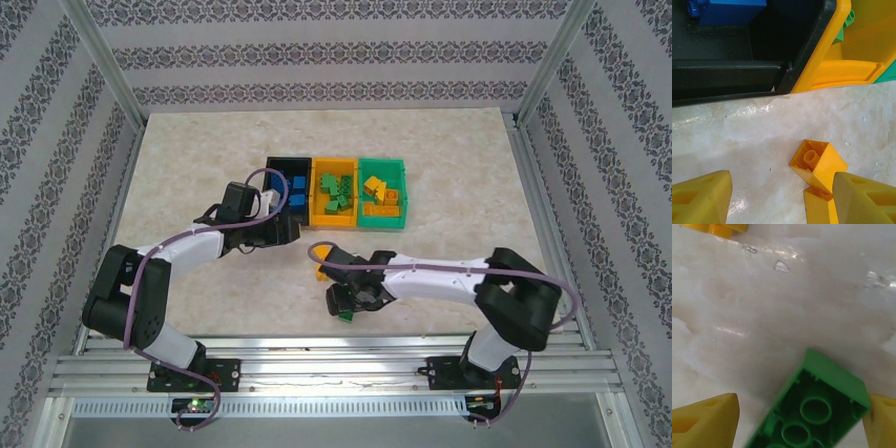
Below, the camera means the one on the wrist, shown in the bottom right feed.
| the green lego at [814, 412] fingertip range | 0.4 inches |
